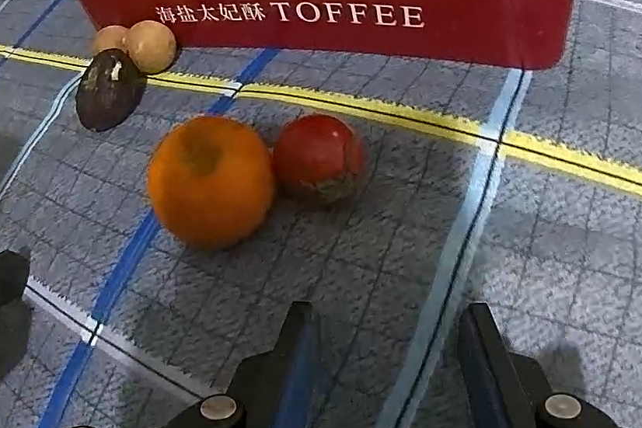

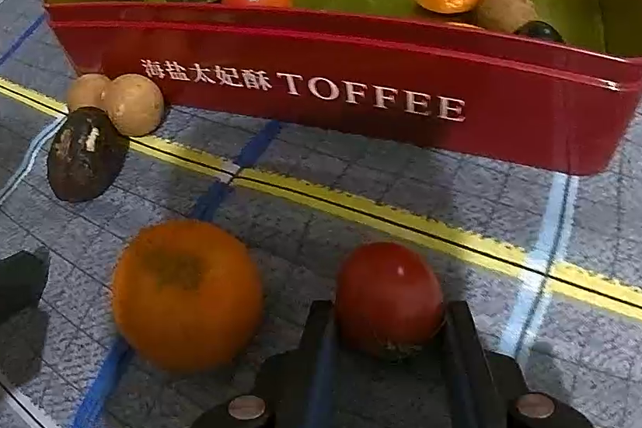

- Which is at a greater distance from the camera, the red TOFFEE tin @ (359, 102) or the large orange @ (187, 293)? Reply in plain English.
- The red TOFFEE tin sits farther back.
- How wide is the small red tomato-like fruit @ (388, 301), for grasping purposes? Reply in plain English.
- About 3 cm, judging by the image.
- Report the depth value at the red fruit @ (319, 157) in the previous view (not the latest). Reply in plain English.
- The red fruit @ (319, 157) in the previous view (not the latest) sits about 14 cm away.
